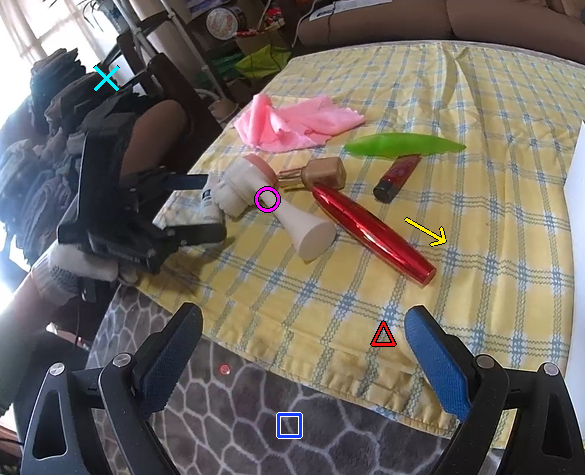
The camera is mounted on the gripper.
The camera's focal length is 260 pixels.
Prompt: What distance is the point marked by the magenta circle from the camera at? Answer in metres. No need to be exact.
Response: 0.21

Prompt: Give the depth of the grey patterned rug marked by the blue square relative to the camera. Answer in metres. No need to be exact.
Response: 0.13

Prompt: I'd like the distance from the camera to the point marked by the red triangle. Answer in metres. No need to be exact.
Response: 0.14

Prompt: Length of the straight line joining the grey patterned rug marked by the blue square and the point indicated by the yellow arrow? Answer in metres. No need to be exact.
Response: 0.15

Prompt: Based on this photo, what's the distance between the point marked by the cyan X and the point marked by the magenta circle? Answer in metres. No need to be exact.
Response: 0.98

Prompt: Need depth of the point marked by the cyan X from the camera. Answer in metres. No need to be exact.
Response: 0.66

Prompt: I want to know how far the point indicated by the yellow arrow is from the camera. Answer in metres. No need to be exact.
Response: 0.15

